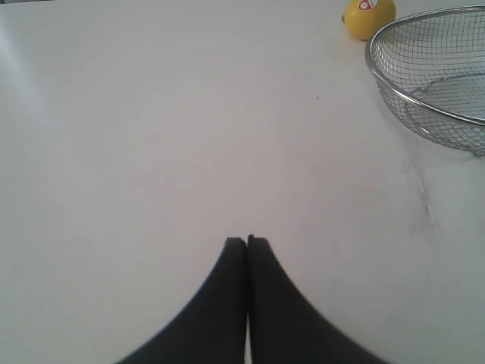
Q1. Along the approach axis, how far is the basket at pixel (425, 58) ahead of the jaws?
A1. 12.1 in

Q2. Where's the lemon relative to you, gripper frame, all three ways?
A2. 5.8 in to the right, 3.2 in up, 15.4 in forward

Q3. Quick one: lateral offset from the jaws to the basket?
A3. 7.5 in to the right

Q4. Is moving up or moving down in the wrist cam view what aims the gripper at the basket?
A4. Up

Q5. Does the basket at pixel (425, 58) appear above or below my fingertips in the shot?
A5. Above

